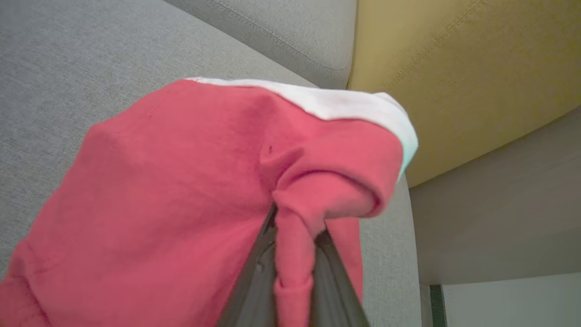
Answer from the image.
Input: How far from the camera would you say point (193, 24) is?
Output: The depth is 286 millimetres.
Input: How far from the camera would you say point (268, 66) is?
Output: The depth is 322 millimetres.
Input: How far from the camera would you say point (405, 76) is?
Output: The depth is 383 millimetres.
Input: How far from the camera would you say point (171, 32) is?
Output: The depth is 255 millimetres.
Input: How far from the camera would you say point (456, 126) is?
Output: The depth is 415 millimetres.
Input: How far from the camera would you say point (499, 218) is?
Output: The depth is 424 millimetres.
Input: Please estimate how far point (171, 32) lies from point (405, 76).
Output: Somewhere around 360 millimetres.
